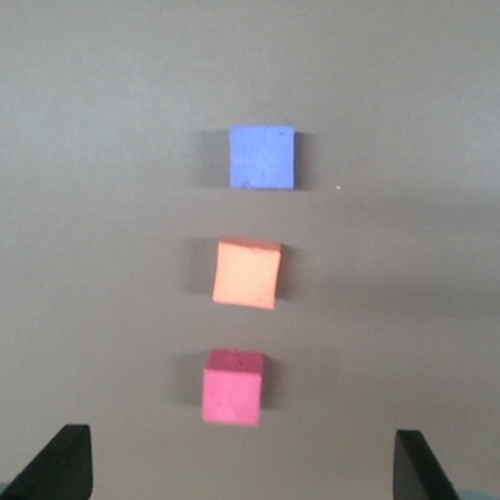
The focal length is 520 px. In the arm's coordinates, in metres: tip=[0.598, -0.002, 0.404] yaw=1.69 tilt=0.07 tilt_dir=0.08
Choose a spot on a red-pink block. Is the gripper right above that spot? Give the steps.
Red-pink block: at (232, 372)
Spot straight below the gripper: (266, 269)
Offset right in the image ≈ -0.038 m
Offset up in the image ≈ -0.111 m
Image right, in the arm's axes = (cos(yaw), sin(yaw)) = (cos(1.69), sin(1.69)) = (-0.119, 0.993)
Image up, in the arm's axes = (-sin(yaw), cos(yaw)) = (-0.993, -0.119)
Move = offset right × image right + offset up × image up = -0.038 × (-0.119, 0.993) + (-0.111) × (-0.993, -0.119) = (0.115, -0.025) m
Goal = tip + move = (0.598, -0.002) + (0.115, -0.025) = (0.713, -0.027) m
Length of the move = √(0.115² + (-0.025)²) = 0.118 m
Lined up (within 0.02 m)? 0.118 ≥ 0.02, so no
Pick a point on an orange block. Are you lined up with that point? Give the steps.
Orange block: at (250, 261)
Spot straight below the gripper: (266, 269)
Offset right in the image ≈ -0.016 m
Offset up in the image ≈ 0.008 m
Image right, in the arm's axes = (cos(yaw), sin(yaw)) = (cos(1.69), sin(1.69)) = (-0.119, 0.993)
Image up, in the arm's axes = (-sin(yaw), cos(yaw)) = (-0.993, -0.119)
Move = offset right × image right + offset up × image up = -0.016 × (-0.119, 0.993) + 0.008 × (-0.993, -0.119) = (-0.006, -0.017) m
Goal = tip + move = (0.598, -0.002) + (-0.006, -0.017) = (0.592, -0.019) m
Length of the move = √((-0.006)² + (-0.017)²) = 0.018 m
Lined up (within 0.02 m)? 0.018 < 0.02, so yes
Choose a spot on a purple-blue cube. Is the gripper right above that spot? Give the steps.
Purple-blue cube: at (261, 149)
Spot straight below the gripper: (266, 269)
Offset right in the image ≈ -0.002 m
Offset up in the image ≈ 0.117 m
Image right, in the arm's axes = (cos(yaw), sin(yaw)) = (cos(1.69), sin(1.69)) = (-0.119, 0.993)
Image up, in the arm's axes = (-sin(yaw), cos(yaw)) = (-0.993, -0.119)
Move = offset right × image right + offset up × image up = -0.002 × (-0.119, 0.993) + 0.117 × (-0.993, -0.119) = (-0.116, -0.016) m
Goal = tip + move = (0.598, -0.002) + (-0.116, -0.016) = (0.482, -0.018) m
Length of the move = √((-0.116)² + (-0.016)²) = 0.117 m
Lined up (within 0.02 m)? 0.117 ≥ 0.02, so no
